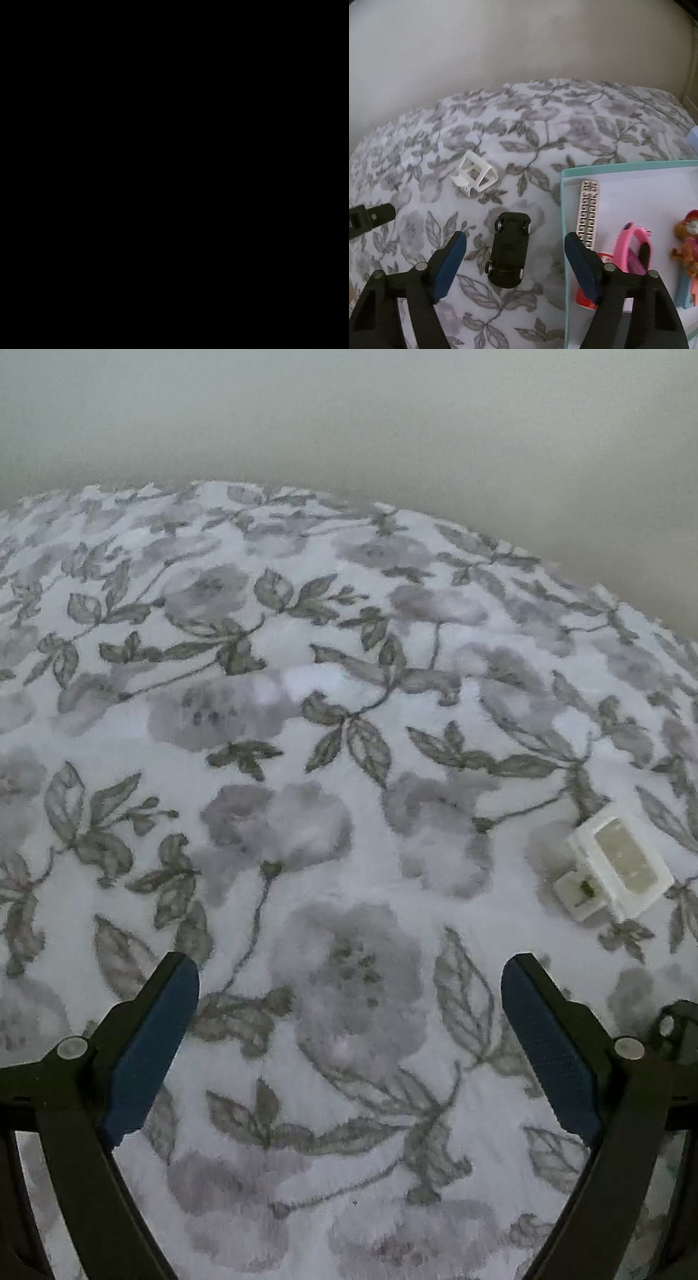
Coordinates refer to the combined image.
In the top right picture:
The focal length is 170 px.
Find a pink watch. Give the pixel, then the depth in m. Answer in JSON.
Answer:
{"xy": [632, 247], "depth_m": 0.135}

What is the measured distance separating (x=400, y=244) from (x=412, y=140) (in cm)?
24.9

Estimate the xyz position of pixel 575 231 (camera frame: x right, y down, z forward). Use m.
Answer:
(0.052, 0.055, 0.152)

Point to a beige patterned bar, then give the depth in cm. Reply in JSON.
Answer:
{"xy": [587, 212], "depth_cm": 15.1}

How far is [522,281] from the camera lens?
0.139 meters

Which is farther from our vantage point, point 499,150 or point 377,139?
point 377,139

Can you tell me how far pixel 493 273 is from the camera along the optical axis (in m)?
0.128

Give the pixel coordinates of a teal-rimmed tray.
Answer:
(564, 205)

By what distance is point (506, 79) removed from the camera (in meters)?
0.404

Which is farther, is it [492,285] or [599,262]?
[492,285]

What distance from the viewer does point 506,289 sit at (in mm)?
136

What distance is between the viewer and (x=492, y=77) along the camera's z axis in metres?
0.400

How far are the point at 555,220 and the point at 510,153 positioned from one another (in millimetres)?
113

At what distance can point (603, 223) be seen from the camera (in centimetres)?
15.5

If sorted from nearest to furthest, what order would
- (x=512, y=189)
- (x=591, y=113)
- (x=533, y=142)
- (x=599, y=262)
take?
(x=599, y=262) < (x=512, y=189) < (x=533, y=142) < (x=591, y=113)

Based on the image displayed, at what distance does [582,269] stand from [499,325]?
0.397 feet

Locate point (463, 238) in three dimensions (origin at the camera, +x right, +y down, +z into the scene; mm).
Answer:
(-38, 41, 95)

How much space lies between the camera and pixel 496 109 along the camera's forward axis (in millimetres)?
308

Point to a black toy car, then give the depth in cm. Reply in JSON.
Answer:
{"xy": [509, 249], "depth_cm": 13.8}

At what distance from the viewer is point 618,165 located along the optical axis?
0.531 feet

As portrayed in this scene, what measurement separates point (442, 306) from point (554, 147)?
0.251 m
